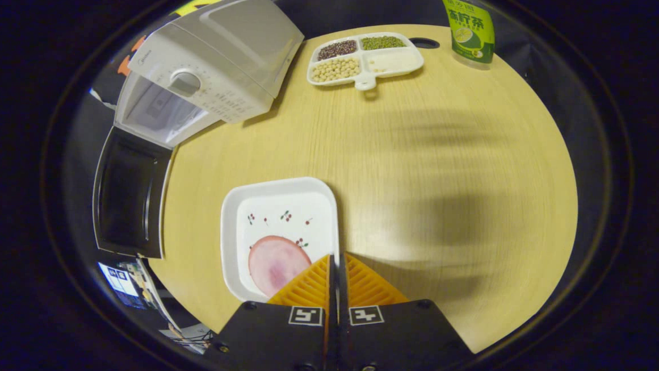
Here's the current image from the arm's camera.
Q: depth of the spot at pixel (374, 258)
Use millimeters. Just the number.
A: 134
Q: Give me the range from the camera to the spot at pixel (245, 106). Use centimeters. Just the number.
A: 18.9
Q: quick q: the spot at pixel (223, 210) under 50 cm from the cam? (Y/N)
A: Y
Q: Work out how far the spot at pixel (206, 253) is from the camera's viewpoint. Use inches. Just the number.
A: 8.7
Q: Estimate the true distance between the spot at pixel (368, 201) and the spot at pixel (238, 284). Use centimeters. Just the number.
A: 19.0
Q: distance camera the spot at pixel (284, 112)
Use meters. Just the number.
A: 0.219
